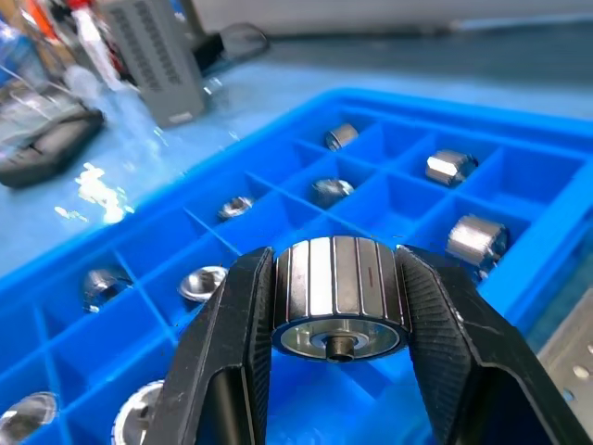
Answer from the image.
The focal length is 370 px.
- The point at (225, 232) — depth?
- 9 in
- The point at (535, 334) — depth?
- 6 in
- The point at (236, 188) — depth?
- 11 in
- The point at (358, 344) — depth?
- 4 in
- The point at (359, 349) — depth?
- 4 in
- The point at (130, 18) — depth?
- 18 in
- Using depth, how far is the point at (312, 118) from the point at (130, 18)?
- 13 in
